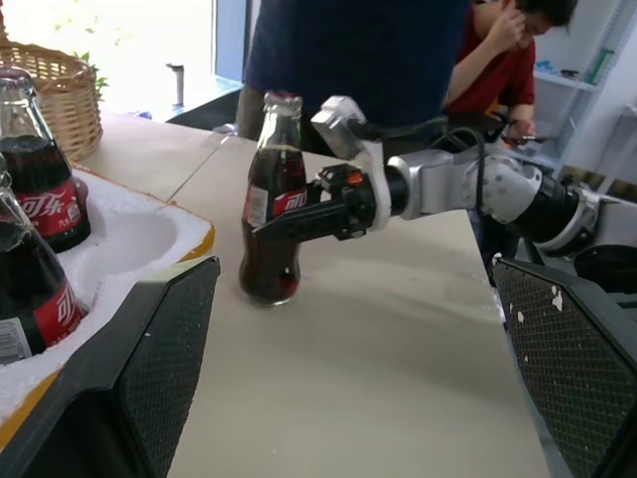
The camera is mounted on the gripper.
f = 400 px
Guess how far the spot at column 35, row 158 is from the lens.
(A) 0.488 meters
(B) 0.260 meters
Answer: (B)
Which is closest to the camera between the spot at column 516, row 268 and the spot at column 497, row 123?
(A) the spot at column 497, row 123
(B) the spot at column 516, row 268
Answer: (B)
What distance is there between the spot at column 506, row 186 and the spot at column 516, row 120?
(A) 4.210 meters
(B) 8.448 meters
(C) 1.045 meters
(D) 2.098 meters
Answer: (C)
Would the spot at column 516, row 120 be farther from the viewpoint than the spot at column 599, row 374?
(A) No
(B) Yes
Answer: (B)
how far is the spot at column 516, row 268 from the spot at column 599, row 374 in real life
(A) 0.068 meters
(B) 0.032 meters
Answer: (B)
